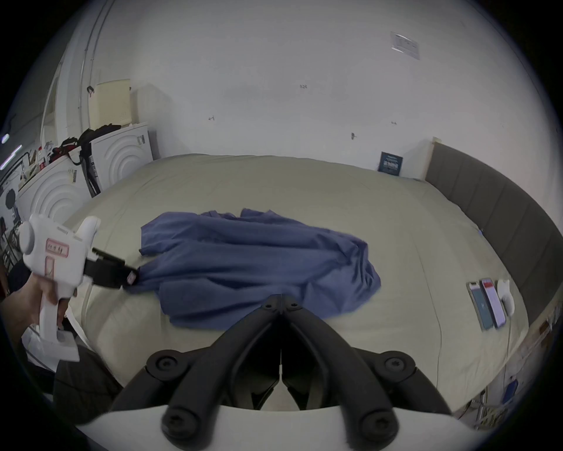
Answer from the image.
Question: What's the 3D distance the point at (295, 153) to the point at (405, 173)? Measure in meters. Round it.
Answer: 0.81 m

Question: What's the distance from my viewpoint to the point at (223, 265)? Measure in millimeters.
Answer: 255 mm

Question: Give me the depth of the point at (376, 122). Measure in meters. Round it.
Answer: 0.82 m

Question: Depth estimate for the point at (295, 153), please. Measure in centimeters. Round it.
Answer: 104 cm

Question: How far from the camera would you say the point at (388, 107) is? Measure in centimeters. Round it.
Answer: 73 cm

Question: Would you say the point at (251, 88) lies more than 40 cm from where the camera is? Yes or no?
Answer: yes

